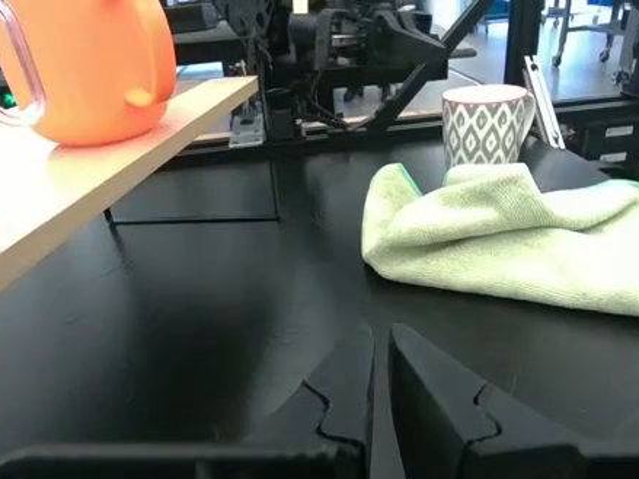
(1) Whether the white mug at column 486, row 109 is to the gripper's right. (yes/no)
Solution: Yes
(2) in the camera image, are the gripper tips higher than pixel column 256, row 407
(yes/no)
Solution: Yes
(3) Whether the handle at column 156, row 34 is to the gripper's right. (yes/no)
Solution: No
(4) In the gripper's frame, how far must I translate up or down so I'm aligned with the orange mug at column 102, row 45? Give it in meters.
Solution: 0.080 m up
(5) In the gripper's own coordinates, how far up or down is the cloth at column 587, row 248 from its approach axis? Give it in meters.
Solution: 0.054 m down
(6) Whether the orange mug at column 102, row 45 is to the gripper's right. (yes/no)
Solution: No
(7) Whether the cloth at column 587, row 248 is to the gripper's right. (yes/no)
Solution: Yes
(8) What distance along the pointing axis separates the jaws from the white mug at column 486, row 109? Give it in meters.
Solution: 0.381 m
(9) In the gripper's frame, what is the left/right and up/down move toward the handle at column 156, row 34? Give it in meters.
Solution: 0.108 m left, then 0.087 m up
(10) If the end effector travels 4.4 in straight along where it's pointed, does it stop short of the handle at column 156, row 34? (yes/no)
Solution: Yes
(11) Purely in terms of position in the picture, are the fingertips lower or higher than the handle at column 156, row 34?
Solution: Lower
